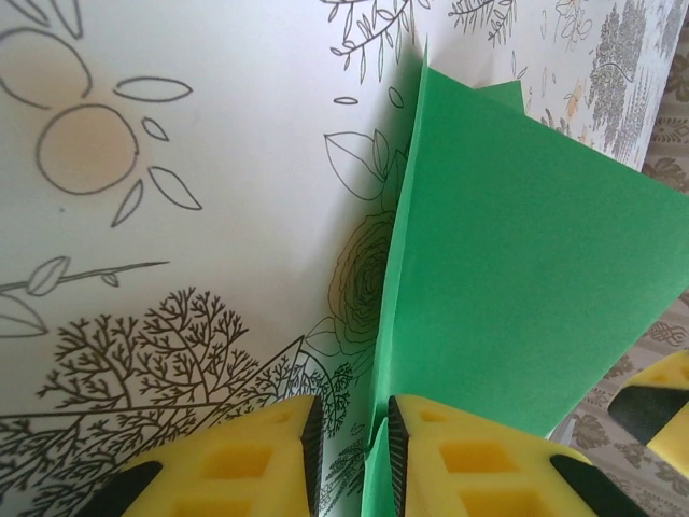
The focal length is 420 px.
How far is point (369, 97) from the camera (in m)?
0.10
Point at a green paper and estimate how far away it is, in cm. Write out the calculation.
Location: (517, 280)
Edges: (384, 289), (640, 335)
Span in pixels = sqrt((640 - 384)^2 + (335 - 289)^2) = 260 px
True span: about 6.5 cm
Depth = focal length * true span / span in pixels = 420 * 6.5 / 260 = 10.5 cm
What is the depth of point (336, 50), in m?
0.09
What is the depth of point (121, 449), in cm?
7.0
